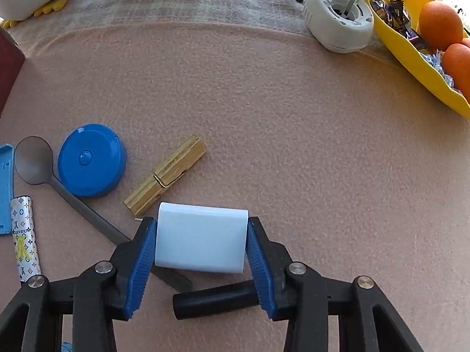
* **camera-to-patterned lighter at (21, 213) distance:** 13.7 cm.
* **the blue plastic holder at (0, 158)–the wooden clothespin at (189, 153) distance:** 17.9 cm.
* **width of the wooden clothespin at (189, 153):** 1.4 cm.
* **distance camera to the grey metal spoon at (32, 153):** 15.1 cm.
